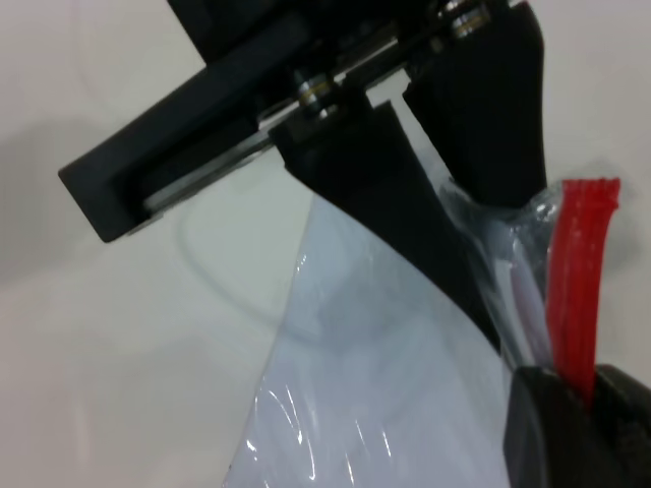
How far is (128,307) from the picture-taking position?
337 millimetres

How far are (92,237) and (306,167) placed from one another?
0.852 feet

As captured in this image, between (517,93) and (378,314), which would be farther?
(378,314)

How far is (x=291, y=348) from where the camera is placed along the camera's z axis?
29.9cm

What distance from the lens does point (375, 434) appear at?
0.273m

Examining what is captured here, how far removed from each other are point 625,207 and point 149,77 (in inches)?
11.03

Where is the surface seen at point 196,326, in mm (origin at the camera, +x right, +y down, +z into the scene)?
(-63, 40, 319)

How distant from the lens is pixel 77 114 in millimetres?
398

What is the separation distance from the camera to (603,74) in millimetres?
290

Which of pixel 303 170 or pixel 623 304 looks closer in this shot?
pixel 303 170

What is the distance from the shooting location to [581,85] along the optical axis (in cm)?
29.1

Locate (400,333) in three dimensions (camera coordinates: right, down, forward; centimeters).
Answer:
(3.7, 3.9, 28.1)

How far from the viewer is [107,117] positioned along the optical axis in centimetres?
38.8

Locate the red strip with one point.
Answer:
(579,276)

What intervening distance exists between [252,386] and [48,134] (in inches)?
8.84

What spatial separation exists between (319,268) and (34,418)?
0.175 metres

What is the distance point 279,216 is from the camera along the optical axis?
1.061ft

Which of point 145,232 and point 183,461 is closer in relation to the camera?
point 183,461
